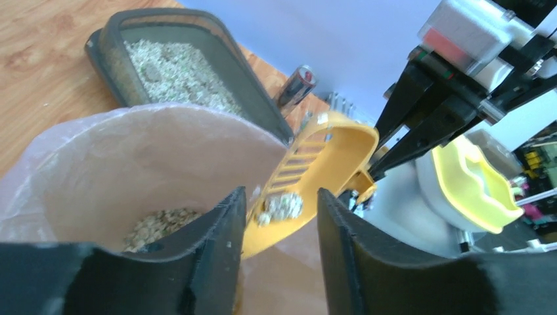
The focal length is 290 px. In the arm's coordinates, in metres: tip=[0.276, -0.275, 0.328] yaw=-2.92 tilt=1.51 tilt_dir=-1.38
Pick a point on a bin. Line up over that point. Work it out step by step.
Bin: pixel (138, 157)
Spot straight below the gripper: (166, 291)
Error right in the image ≈ -0.076 m
Error up in the image ≈ 0.078 m
Image right, in the arm's axes = (cos(yaw), sin(yaw)) = (cos(-2.92), sin(-2.92)) = (-0.976, -0.220)
Image up, in the arm's axes = (-sin(yaw), cos(yaw)) = (0.220, -0.976)
Move = error right * image right + error up * image up = -0.076 * (-0.976, -0.220) + 0.078 * (0.220, -0.976) = (0.091, -0.059) m
Target = tip + move = (0.276, -0.275) + (0.091, -0.059) = (0.367, -0.334) m
Distance to move = sqrt(0.091^2 + (-0.059)^2) = 0.108 m
Lined up already (within 0.02 m)? 0.108 >= 0.02, so no
